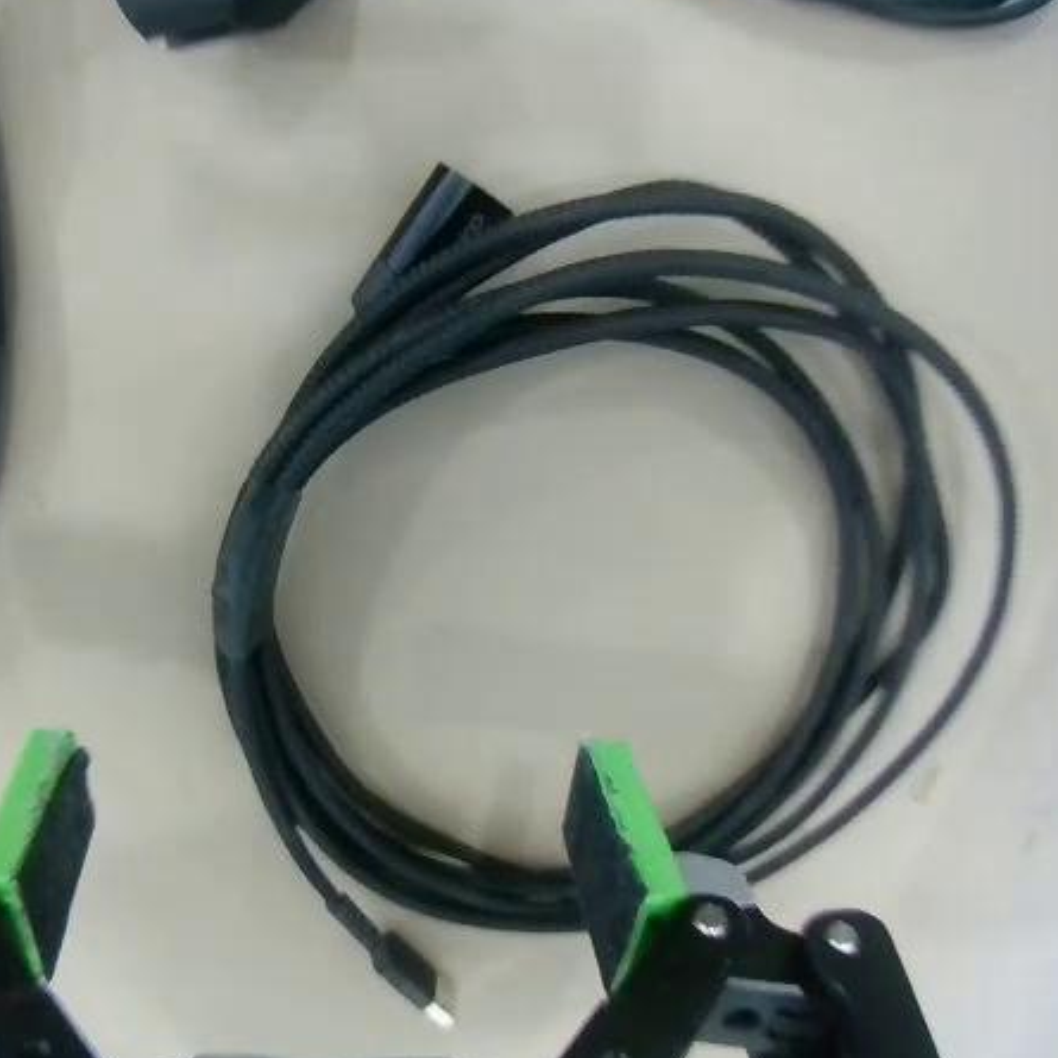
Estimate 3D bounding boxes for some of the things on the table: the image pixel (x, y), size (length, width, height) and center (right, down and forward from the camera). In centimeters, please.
coiled black cable: [433, 326]; [17.8, 16.9, 2.2]; [2.5, 2.0, 17.6] cm

